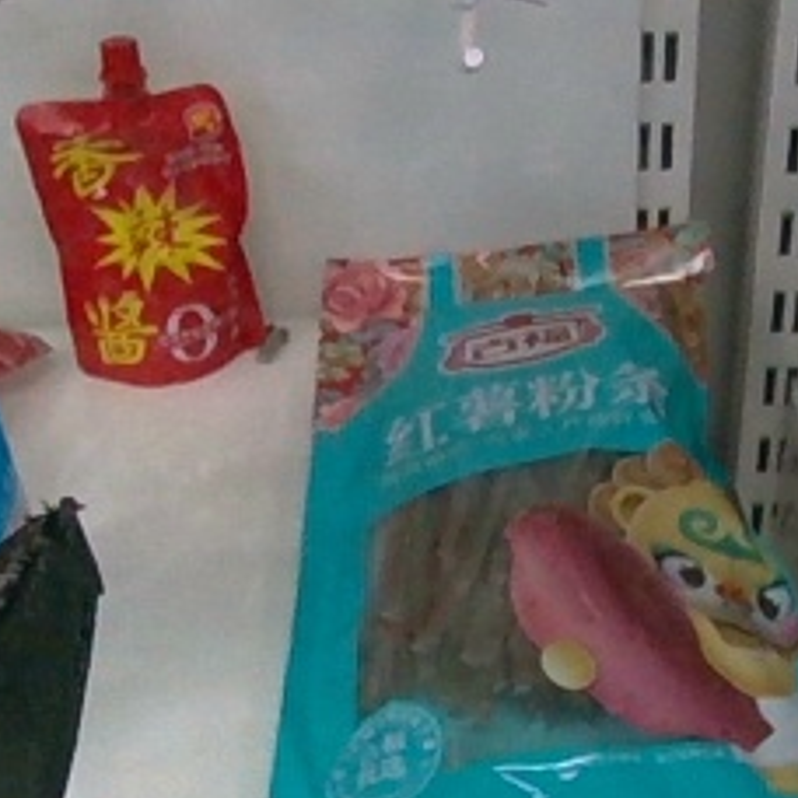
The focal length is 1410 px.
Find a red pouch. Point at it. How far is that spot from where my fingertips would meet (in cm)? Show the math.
Where the fingertips would meet: pixel (654, 569), depth: about 10.0 cm
Red pouch: pixel (141, 176), depth: about 65.6 cm
Ahead = object depth - fingertip depth = 65.6 - 10.0 = 55.6 cm
Right of the fingertips: about -19.0 cm
Down from the fingertips: about -5.7 cm
Straight-line distance = sqrt(ahead^2 + right^2 + down^2) = sqrt(55.6^2 + (-19.0)^2 + (-5.7)^2) = 59.0 cm
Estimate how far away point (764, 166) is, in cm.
73.1
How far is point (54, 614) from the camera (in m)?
0.092
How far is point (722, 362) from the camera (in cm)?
82.1
